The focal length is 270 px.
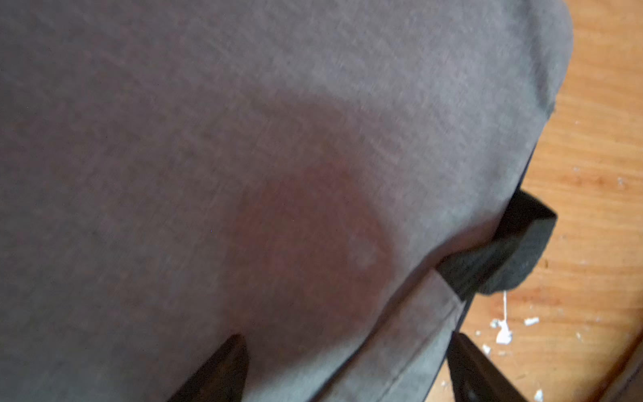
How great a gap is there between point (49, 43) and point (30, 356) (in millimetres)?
93

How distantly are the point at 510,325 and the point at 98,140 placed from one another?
218 mm

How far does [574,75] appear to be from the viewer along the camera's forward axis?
16.6 centimetres

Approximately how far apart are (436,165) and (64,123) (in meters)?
0.134

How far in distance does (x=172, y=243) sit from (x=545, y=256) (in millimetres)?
205

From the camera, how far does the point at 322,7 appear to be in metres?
0.104

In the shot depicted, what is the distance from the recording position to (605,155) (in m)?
0.167

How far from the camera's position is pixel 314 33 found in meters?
0.104

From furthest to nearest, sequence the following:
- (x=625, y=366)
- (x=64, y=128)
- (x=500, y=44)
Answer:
(x=625, y=366)
(x=500, y=44)
(x=64, y=128)

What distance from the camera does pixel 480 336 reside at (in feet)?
0.510

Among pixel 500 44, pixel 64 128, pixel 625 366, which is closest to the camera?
pixel 64 128

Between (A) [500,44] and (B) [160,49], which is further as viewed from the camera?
(A) [500,44]

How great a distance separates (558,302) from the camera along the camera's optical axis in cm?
16.1

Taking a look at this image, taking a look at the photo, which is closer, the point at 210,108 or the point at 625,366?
the point at 210,108

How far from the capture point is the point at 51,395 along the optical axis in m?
0.095

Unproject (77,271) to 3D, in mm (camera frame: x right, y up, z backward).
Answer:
(-79, -21, -95)

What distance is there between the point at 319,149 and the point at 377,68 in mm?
39

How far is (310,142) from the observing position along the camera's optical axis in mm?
107

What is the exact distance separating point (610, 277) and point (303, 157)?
0.711 ft

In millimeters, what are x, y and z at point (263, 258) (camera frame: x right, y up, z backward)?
(-22, -21, -108)

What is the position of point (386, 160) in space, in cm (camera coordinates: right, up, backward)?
(2.8, 1.6, -11.1)

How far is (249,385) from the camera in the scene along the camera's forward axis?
10.8cm

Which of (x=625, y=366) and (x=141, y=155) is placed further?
(x=625, y=366)
